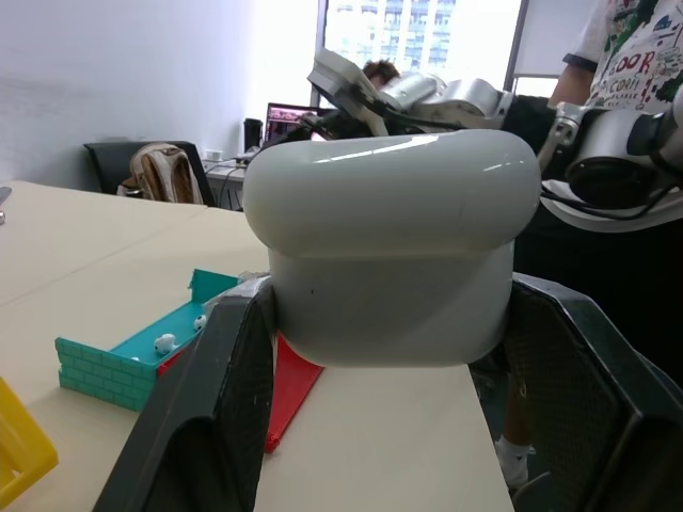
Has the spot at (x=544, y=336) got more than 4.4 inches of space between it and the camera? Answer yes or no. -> No.
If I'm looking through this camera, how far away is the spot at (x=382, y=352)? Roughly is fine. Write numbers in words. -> Four inches.
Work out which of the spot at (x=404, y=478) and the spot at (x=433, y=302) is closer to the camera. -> The spot at (x=433, y=302).
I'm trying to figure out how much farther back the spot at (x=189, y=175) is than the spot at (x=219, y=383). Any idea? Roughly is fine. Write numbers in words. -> Forty-six inches.
